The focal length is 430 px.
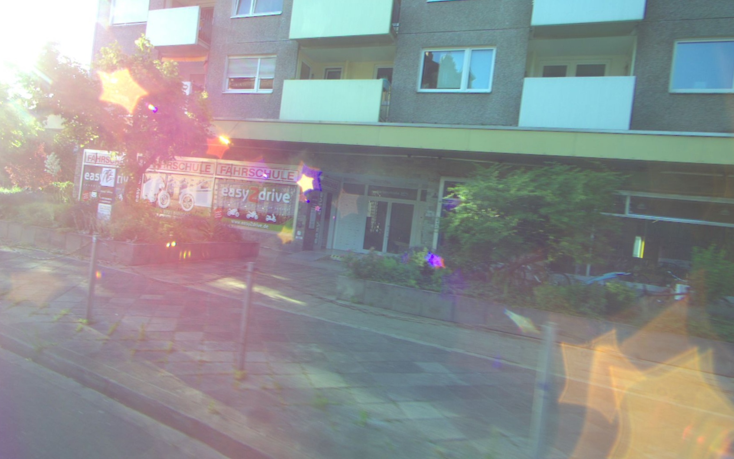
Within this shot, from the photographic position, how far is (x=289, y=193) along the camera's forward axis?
14958 mm

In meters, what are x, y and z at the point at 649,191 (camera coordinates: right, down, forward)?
(7.16, -0.93, 11.18)

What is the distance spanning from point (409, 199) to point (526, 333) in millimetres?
10173

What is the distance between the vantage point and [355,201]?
55.8 ft

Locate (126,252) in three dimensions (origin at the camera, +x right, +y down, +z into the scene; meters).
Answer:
(-4.80, 0.44, 8.37)

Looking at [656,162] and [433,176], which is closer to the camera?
[656,162]

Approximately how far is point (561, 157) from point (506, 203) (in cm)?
487

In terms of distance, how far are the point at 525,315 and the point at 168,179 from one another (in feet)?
49.6

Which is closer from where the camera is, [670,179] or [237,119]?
[670,179]

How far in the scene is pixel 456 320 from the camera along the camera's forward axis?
6766mm

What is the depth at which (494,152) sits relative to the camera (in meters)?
11.2

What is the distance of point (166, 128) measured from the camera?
10671 millimetres

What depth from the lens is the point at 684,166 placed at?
33.7 feet

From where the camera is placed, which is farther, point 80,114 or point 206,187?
point 206,187

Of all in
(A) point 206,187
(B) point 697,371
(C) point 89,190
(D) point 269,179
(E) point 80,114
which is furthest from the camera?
(C) point 89,190

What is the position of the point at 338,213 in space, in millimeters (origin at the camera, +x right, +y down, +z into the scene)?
(-1159, -626, 17225)

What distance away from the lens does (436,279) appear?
7.27 metres

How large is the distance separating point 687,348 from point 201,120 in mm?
12891

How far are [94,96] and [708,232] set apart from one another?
63.9 ft

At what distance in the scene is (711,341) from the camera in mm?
5680

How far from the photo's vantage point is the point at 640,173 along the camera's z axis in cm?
1131

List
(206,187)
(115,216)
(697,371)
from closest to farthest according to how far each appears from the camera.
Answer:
(697,371) < (115,216) < (206,187)

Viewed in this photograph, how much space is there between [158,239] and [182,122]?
12.8 feet
